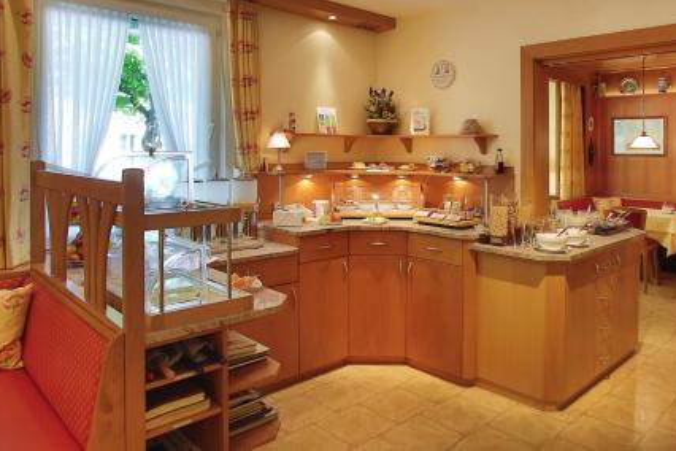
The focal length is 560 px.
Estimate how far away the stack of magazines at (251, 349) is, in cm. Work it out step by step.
Opposite edges: (226, 350), (270, 350)
True size ≈ 16.9 cm
Size in the image = 270 - 226 = 44 px
Distance from the camera = focal length × true size / size in the image = 560 × 16.9 / 44 = 215.1 cm
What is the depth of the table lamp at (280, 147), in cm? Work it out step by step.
Opposite edges: (286, 132), (274, 171)
True size ≈ 30.3 cm
Size in the image = √((286 - 274)² + (171 - 132)²) = 41 px
Distance from the camera = focal length × true size / size in the image = 560 × 30.3 / 41 = 413.9 cm
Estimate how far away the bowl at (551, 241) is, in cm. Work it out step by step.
Opposite edges: (534, 242), (567, 242)
True size ≈ 19.2 cm
Size in the image = 567 - 534 = 33 px
Distance from the camera = focal length × true size / size in the image = 560 × 19.2 / 33 = 325.8 cm
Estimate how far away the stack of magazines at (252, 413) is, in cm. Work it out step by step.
Opposite edges: (228, 424), (275, 408)
True size ≈ 19.2 cm
Size in the image = √((275 - 228)² + (424 - 408)²) = 50 px
Distance from the camera = focal length × true size / size in the image = 560 × 19.2 / 50 = 215.0 cm
